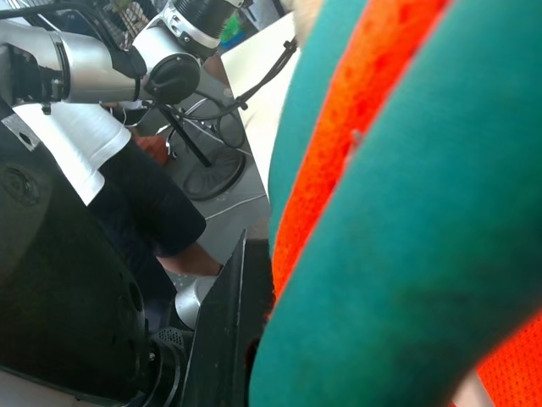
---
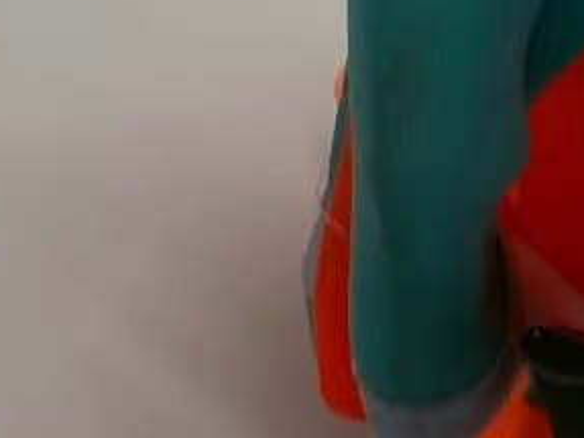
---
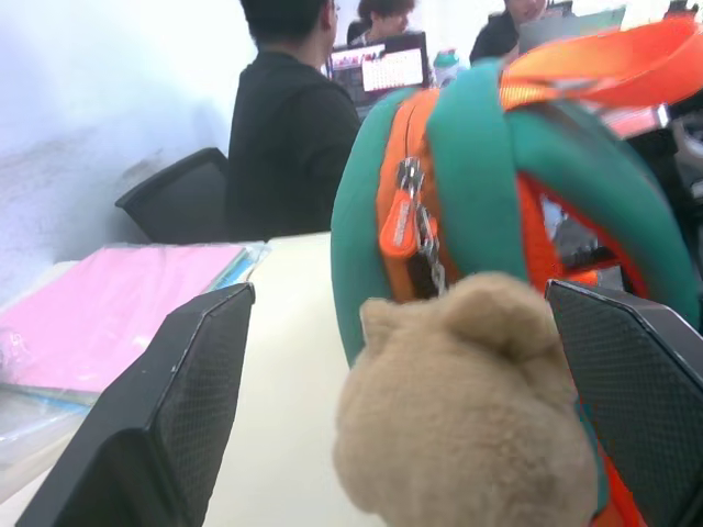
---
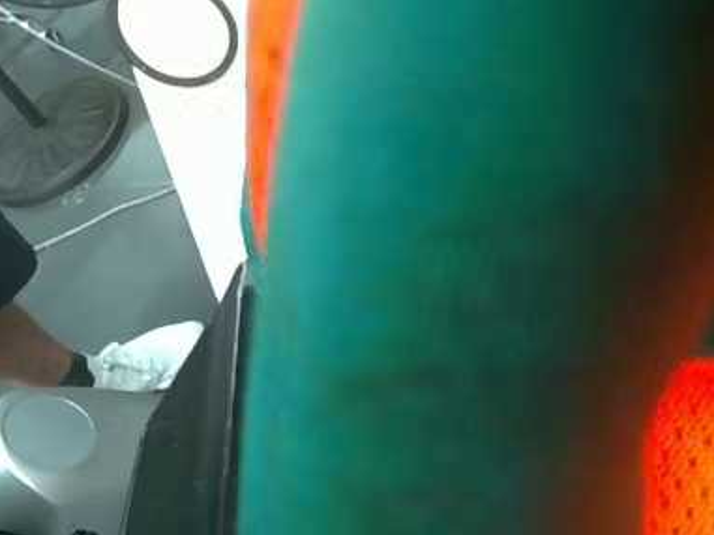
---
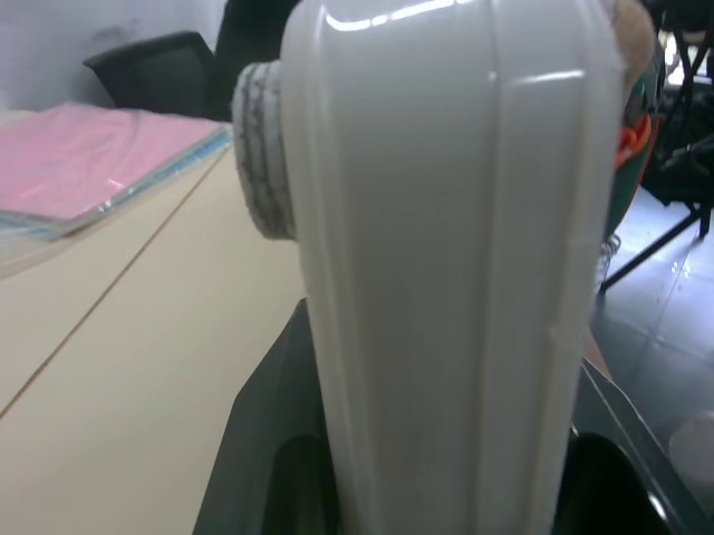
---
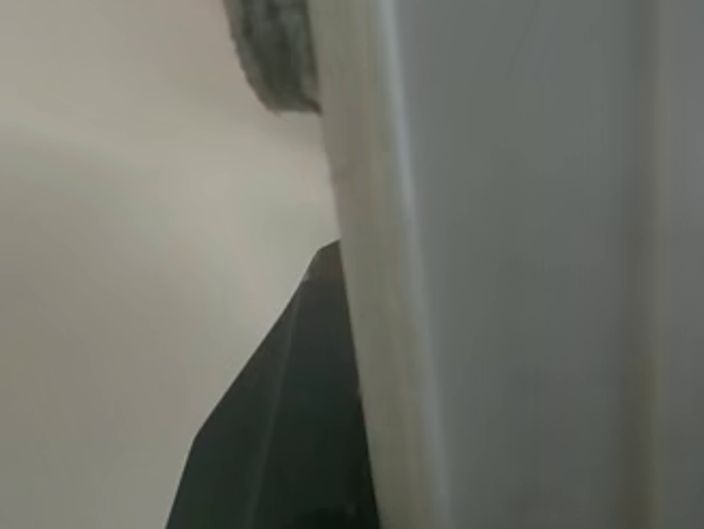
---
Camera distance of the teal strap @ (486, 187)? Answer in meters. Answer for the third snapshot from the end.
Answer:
0.063 m
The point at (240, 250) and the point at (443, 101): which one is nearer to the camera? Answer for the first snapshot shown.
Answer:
The point at (443, 101)
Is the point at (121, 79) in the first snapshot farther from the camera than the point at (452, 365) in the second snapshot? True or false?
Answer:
True
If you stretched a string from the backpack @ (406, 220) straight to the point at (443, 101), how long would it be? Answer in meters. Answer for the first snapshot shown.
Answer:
0.018 m
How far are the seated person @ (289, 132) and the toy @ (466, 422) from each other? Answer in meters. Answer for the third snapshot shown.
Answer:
0.787 m
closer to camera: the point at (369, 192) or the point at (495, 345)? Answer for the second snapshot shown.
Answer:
The point at (369, 192)
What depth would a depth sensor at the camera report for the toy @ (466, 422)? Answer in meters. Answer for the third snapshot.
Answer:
0.099 m
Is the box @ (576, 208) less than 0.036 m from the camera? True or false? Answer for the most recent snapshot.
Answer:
False
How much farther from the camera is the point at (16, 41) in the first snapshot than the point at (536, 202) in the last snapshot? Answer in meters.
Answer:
0.200 m
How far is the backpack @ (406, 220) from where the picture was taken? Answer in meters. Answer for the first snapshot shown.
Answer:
0.049 m
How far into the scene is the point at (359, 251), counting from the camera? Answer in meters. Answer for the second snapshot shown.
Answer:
0.085 m
